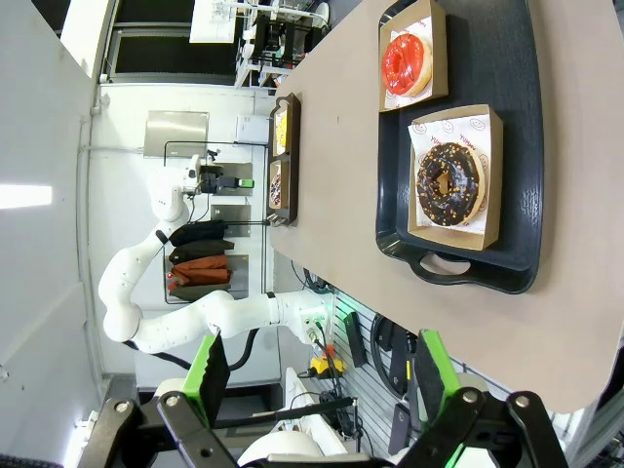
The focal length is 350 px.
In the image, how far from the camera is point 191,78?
4.126 metres

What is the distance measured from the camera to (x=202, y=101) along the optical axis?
13.722ft

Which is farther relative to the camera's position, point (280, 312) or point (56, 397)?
point (56, 397)

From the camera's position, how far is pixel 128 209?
13.438 ft

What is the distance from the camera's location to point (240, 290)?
462.9 centimetres

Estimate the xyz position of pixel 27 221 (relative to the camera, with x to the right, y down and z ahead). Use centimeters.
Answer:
(-243.3, -17.1, 232.3)

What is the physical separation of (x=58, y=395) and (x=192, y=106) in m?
3.740

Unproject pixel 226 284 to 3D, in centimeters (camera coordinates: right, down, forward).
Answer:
(-109.5, 53.9, 439.1)

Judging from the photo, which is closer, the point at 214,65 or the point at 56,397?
the point at 56,397

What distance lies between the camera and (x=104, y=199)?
3.991 m

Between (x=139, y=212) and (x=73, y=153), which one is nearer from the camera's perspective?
(x=73, y=153)

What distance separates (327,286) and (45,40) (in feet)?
10.473

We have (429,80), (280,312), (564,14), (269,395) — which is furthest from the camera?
(269,395)

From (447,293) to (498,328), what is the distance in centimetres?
9.3

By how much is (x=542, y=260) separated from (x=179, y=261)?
4.287 meters

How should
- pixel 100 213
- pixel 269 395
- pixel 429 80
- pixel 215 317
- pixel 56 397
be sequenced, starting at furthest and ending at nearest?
pixel 269 395 → pixel 100 213 → pixel 56 397 → pixel 215 317 → pixel 429 80

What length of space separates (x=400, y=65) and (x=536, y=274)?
32.4 centimetres

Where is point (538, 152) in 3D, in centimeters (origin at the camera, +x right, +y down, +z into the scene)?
(21.4, -8.4, 28.0)

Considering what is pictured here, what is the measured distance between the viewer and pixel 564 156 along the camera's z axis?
25.8cm

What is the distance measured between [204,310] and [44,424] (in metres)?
2.723

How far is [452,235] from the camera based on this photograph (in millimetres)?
375

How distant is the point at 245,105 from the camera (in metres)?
4.334

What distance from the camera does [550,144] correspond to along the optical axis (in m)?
0.270
